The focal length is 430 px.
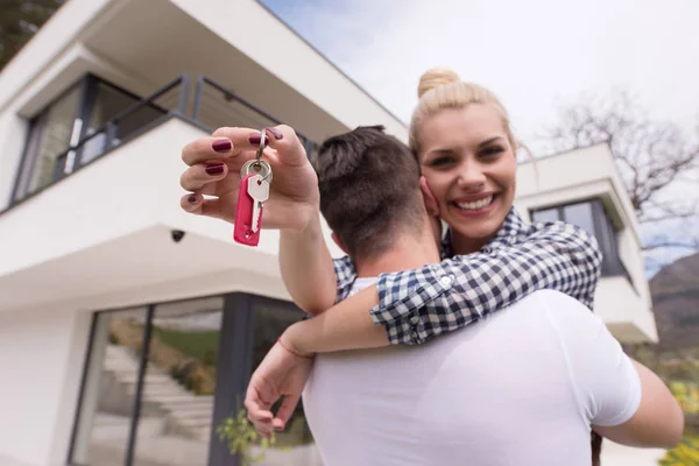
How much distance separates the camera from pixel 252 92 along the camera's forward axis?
18.5 feet

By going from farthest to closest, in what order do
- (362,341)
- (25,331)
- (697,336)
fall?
(25,331) → (697,336) → (362,341)

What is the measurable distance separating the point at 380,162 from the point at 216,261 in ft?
12.4

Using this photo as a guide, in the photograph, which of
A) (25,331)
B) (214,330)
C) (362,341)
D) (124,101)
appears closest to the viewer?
(362,341)

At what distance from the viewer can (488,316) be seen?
27.3 inches

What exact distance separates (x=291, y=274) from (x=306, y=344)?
0.50 feet

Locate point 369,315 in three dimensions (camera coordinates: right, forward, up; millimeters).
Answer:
(34, 712, -136)

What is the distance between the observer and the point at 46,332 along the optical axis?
22.2 feet

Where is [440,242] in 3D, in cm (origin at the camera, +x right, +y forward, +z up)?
(23, 106, -2)

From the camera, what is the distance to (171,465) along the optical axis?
467cm

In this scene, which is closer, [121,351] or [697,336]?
[697,336]

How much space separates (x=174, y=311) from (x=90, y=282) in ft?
3.74

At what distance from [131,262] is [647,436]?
15.1 ft

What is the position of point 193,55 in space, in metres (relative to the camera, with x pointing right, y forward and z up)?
(-1.81, 5.00, 2.07)

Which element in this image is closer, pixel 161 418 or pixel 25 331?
pixel 161 418

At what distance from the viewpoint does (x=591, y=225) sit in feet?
30.6

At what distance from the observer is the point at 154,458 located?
4.84 meters

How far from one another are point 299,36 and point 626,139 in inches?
320

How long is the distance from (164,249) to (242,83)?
258 cm

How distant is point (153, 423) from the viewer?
4.99 metres

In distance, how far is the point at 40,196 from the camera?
15.5 feet

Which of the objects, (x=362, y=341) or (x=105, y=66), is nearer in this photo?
(x=362, y=341)

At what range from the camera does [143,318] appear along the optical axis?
5.60 meters
